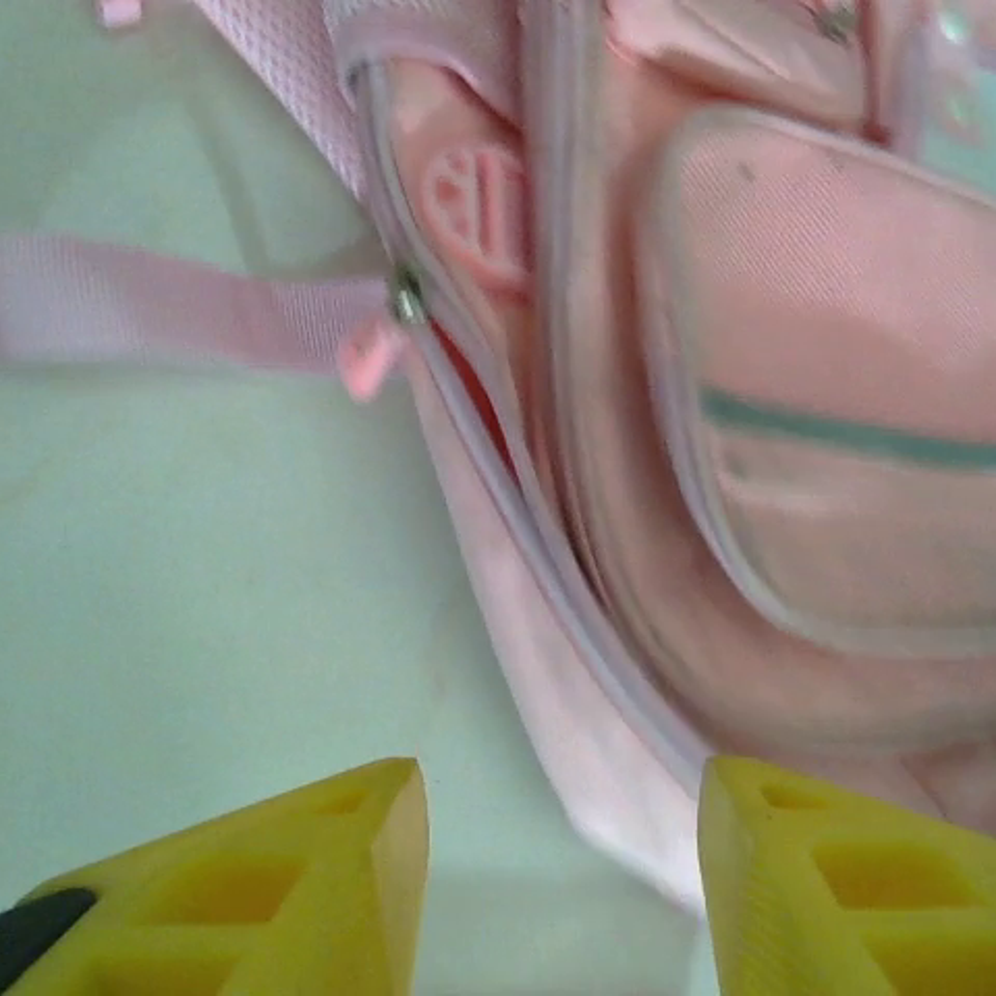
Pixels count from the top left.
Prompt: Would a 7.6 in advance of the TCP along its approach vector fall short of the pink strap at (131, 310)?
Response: no

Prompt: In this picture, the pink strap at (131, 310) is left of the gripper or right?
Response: left

